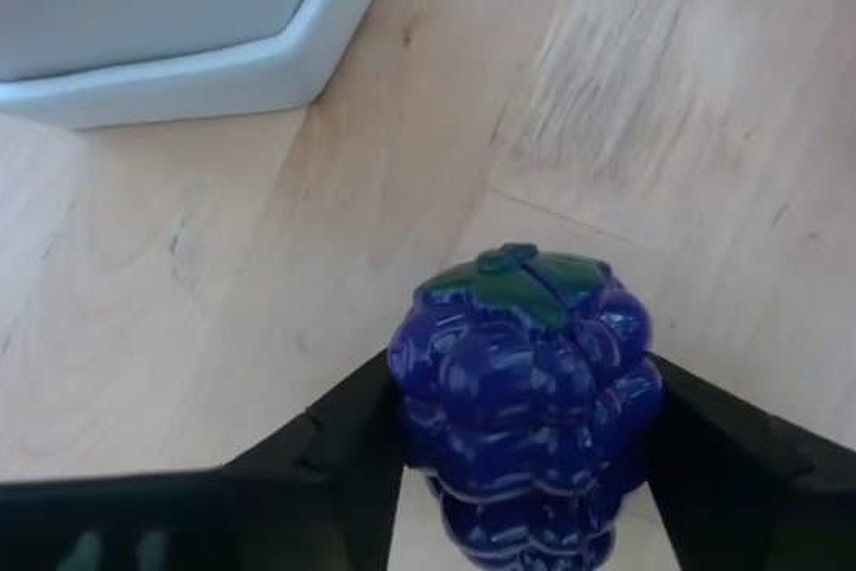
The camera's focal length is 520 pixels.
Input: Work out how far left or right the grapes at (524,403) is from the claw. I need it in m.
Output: Left by 0.004 m
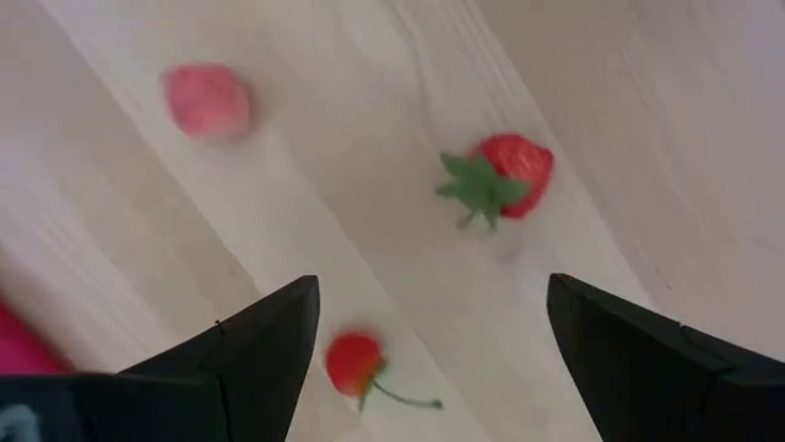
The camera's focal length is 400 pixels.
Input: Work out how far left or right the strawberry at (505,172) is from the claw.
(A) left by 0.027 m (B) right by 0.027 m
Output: (B) right by 0.027 m
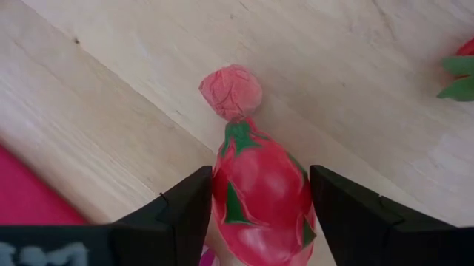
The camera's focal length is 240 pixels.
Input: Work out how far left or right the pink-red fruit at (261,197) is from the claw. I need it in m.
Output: Left by 0.002 m
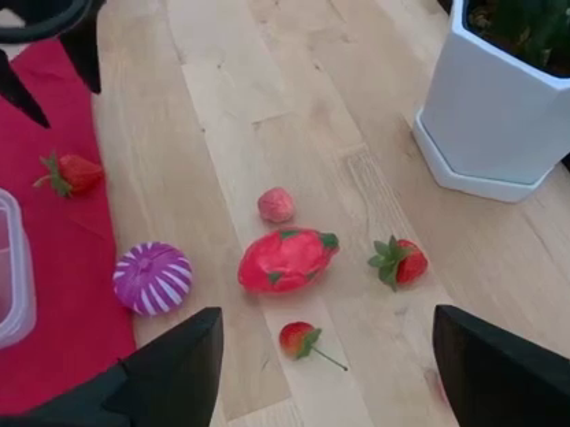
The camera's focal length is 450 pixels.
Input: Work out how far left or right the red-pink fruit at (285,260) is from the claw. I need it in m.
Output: Left by 0.010 m
